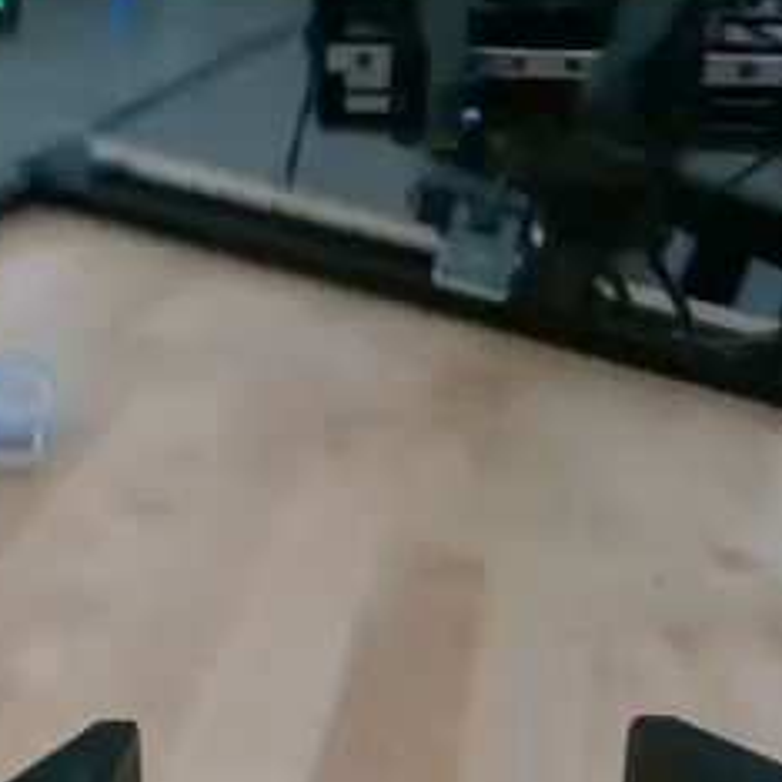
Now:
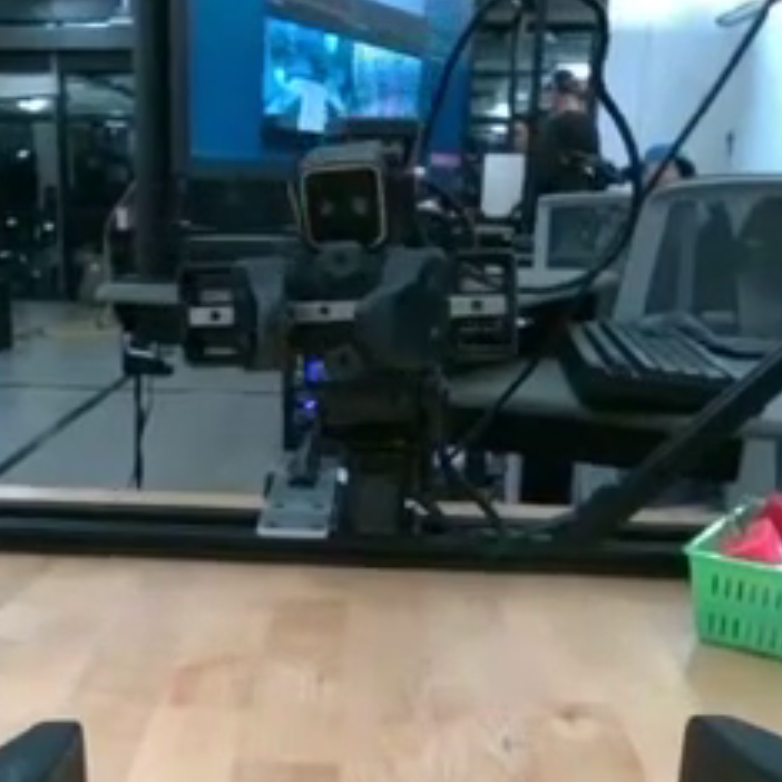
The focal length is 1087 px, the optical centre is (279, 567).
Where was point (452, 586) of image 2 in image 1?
[625, 385]
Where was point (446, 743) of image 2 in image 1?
[598, 564]
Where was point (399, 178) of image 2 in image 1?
out of view
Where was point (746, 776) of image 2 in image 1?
on the gripper
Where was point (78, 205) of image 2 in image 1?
out of view
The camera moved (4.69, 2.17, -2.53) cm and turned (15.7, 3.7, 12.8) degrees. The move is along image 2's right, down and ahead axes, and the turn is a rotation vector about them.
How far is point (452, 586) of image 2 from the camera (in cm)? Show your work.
In image 1: (625, 385)
Lens distortion: small
Without the rotation = (625, 385) rotated by (-15.7, -3.7, -12.8) degrees = (530, 621)
Shift in x = 530 − 452 = 78 px
Pixels from centre = 530 − 279 = 251 px
Depth = (focal length × move right − pixels from centre × move ahead) ÷ shift = (1087 × 4.69 − 251 × (-2.53)) ÷ 78 = (5098.03 − (-635.03)) ÷ 78 = 5733.06 ÷ 78 = 73.5 cm
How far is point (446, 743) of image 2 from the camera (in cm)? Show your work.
In image 1: (598, 564)
Lens distortion: small
Without the rotation = (598, 564) rotated by (-15.7, -3.7, -12.8) degrees = (556, 799)
Shift in x = 556 − 446 = 110 px
Pixels from centre = 556 − 279 = 277 px
Depth = (focal length × move right − pixels from centre × move ahead) ÷ shift = (1087 × 4.69 − 277 × (-2.53)) ÷ 110 = (5098.03 − (-700.81)) ÷ 110 = 5798.84 ÷ 110 = 52.7 cm
